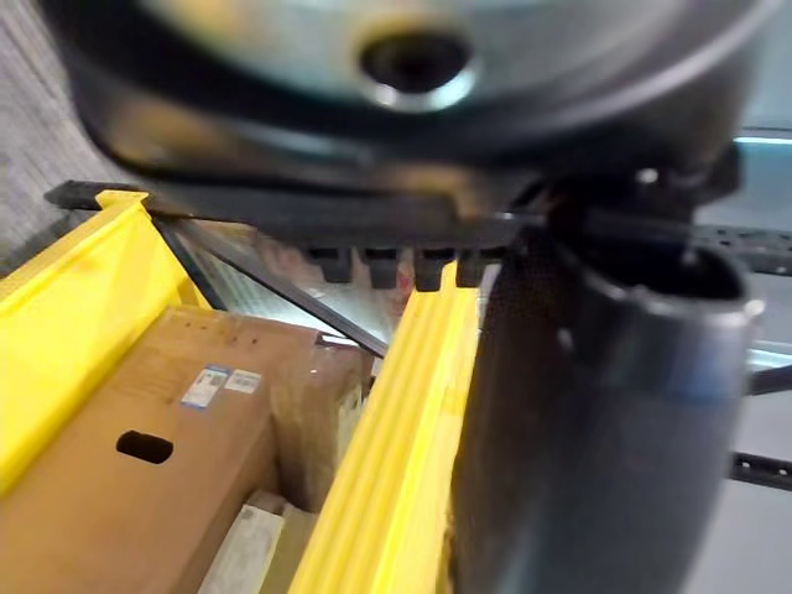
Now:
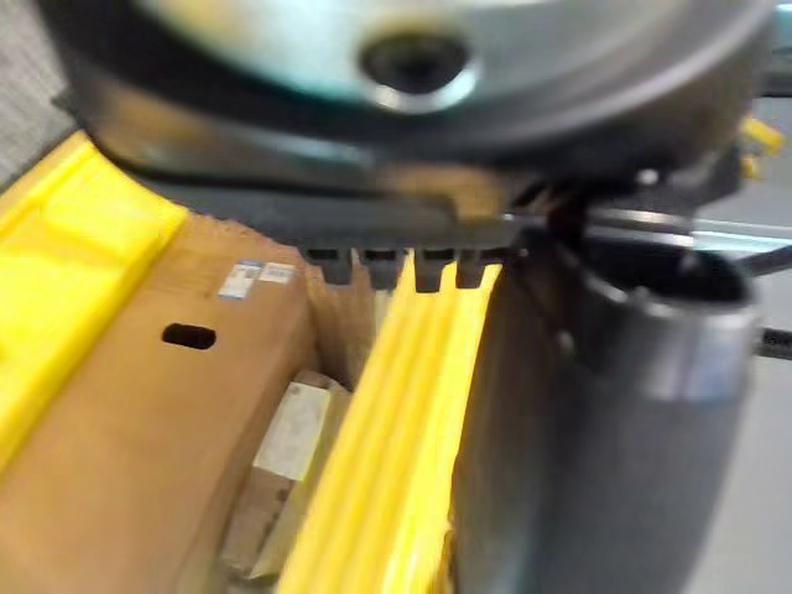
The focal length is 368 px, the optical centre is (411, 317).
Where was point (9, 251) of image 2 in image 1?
out of view
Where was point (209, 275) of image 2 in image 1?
[174, 379]
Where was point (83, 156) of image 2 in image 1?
[68, 260]
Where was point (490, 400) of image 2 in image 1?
on the gripper
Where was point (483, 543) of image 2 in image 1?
on the gripper
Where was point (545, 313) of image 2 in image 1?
on the gripper
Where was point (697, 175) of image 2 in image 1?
on the gripper
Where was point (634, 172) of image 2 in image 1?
on the gripper
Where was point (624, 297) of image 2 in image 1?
on the gripper
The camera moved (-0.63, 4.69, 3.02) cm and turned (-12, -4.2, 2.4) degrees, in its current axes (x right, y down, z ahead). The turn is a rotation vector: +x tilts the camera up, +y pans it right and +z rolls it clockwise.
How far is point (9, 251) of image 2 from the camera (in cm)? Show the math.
Match in image 1: out of view, so can't triangulate
Depth: about 43.1 cm
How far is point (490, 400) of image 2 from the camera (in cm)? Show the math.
Match in image 1: it moves with the camera, so can't triangulate
Depth: about 6.7 cm
